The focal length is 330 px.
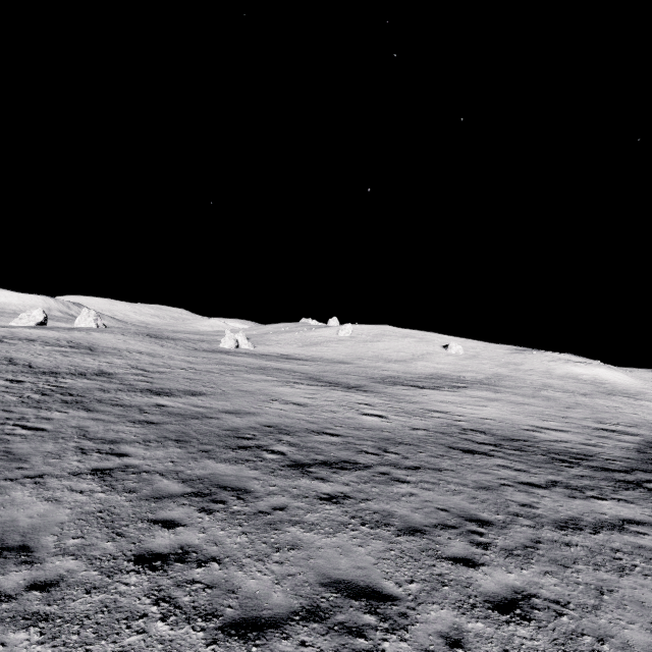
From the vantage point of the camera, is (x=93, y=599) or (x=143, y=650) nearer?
(x=143, y=650)

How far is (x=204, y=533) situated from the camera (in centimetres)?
623

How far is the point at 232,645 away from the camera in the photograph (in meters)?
4.06

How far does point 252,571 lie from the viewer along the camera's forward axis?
5379mm

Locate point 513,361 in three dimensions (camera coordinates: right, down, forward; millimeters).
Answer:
(36774, 6876, 63781)

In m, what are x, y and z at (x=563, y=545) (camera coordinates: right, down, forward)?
(5.29, 4.88, 7.25)

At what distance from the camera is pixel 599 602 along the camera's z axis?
5566 millimetres

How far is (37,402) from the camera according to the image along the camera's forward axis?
1372 centimetres

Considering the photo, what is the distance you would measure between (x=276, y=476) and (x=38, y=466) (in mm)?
5948

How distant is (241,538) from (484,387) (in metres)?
38.6

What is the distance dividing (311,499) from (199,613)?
3.85 metres

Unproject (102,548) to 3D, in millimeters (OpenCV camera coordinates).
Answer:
(-3778, 3761, 5508)

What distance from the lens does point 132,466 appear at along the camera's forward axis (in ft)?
28.8

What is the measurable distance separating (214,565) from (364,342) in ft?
215

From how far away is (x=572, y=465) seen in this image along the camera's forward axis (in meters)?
13.5

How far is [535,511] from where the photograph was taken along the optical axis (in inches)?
345

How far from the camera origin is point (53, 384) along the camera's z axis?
1744 cm

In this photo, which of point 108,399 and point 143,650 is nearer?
point 143,650

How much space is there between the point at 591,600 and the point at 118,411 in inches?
623

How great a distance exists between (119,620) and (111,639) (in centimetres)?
26

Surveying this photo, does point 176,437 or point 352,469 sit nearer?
point 352,469

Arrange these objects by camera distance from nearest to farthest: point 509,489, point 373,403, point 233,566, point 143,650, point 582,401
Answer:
point 143,650 → point 233,566 → point 509,489 → point 373,403 → point 582,401

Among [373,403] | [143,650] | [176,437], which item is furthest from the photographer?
[373,403]
